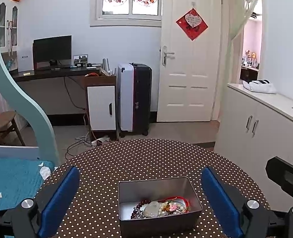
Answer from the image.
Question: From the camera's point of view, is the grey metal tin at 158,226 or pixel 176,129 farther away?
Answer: It would be pixel 176,129.

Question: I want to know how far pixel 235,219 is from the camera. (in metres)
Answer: Looks like 0.066 m.

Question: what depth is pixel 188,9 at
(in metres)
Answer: Depth: 1.874 m.

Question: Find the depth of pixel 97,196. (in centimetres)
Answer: Looks like 36.0 cm.

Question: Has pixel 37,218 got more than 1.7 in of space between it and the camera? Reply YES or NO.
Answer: YES.

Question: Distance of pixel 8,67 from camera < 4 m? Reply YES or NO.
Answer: YES.

